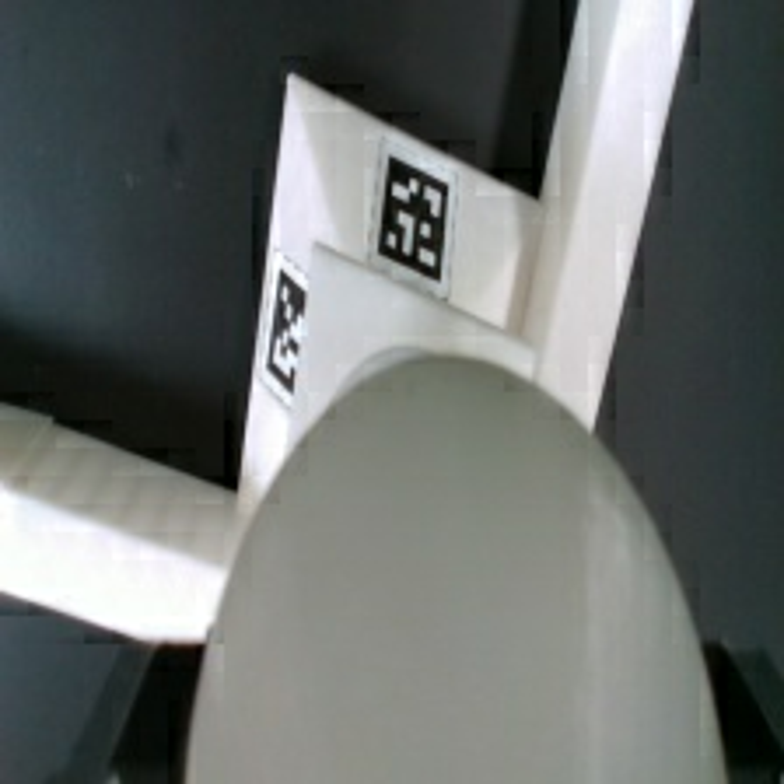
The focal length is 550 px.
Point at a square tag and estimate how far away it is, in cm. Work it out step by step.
Pixel: (411, 232)
Endpoints: (376, 217), (453, 223)
Span in pixels = √((453 - 376)² + (223 - 217)²) = 77 px
Actual span ≈ 2.4 cm
Distance from the camera = focal length × actual span / span in pixels = 550 × 2.4 / 77 = 17.1 cm
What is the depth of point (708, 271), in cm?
19.9
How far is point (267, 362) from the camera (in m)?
0.180
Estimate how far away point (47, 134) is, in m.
0.174
